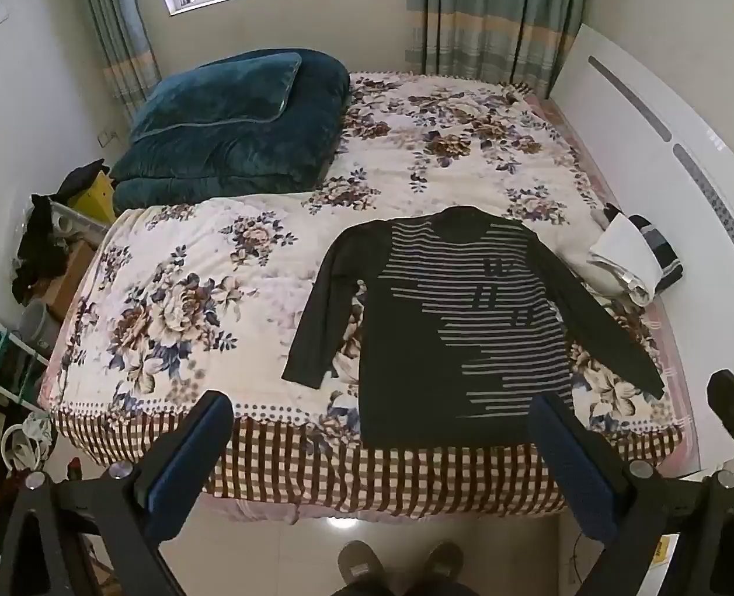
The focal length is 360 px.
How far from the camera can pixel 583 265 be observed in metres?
0.806

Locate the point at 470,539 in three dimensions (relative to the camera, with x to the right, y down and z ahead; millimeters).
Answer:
(346, 838, 994)

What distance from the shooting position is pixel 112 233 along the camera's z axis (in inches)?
39.52

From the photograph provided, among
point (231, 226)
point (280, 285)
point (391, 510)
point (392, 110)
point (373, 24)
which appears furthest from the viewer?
point (373, 24)

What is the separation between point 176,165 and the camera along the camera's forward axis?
1007mm

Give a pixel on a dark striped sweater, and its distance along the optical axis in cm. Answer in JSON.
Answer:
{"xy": [471, 324], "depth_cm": 77.7}

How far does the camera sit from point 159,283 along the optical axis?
0.872 m

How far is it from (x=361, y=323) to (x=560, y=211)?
0.694m

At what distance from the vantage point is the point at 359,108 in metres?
1.266

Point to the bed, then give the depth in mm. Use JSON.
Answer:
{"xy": [272, 254], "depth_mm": 911}

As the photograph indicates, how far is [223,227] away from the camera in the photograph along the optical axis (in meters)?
0.969

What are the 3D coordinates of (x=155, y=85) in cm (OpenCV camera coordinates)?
(-127.0, -123.3, 156.5)

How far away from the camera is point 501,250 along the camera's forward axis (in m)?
0.880

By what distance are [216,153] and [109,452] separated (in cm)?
91.8

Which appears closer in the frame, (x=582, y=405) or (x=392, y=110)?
(x=582, y=405)

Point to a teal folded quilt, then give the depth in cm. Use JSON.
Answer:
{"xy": [237, 125], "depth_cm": 101.4}

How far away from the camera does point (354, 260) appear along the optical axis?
2.881 ft

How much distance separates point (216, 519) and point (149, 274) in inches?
34.89

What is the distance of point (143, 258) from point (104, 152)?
4.754ft

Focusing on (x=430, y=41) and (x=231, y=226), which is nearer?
(x=231, y=226)
